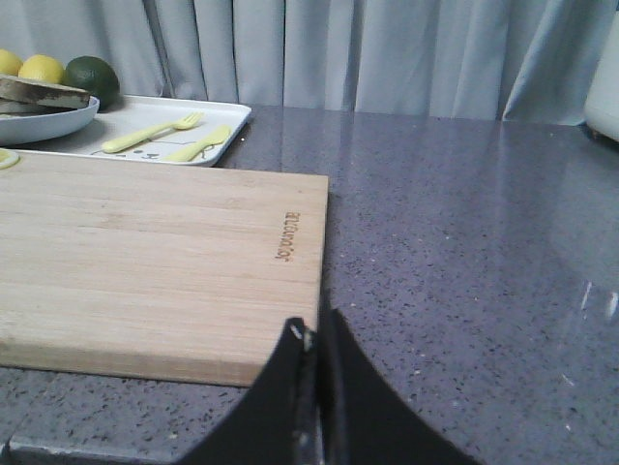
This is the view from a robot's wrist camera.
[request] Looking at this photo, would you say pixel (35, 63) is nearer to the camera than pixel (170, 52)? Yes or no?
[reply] yes
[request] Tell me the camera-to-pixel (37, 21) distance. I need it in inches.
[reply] approx. 28.4 in
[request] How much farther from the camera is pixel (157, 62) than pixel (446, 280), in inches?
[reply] approx. 16.5 in
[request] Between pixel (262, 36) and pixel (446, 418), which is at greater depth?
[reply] pixel (262, 36)
